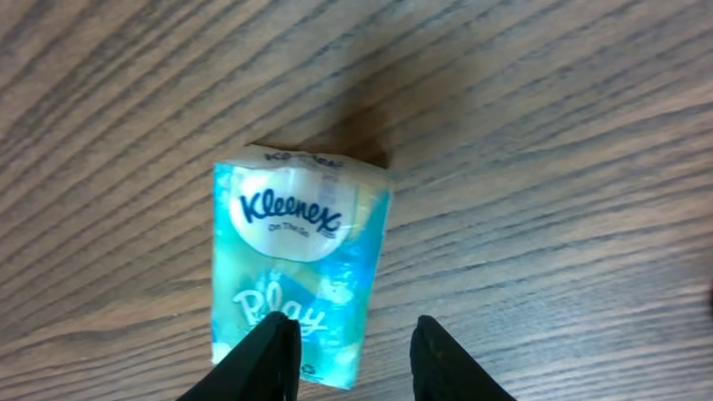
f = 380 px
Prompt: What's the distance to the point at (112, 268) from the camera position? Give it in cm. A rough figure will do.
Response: The camera is 16 cm from the point at (112, 268).

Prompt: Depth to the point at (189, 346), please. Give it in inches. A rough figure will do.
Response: The camera is 7 in from the point at (189, 346).

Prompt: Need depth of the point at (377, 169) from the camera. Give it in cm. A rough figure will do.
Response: It's 12 cm away.

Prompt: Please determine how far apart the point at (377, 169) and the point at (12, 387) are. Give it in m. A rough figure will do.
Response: Around 0.22 m.

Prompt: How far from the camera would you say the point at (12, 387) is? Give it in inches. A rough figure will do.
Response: Maybe 7 in.

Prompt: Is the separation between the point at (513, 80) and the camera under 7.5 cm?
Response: No

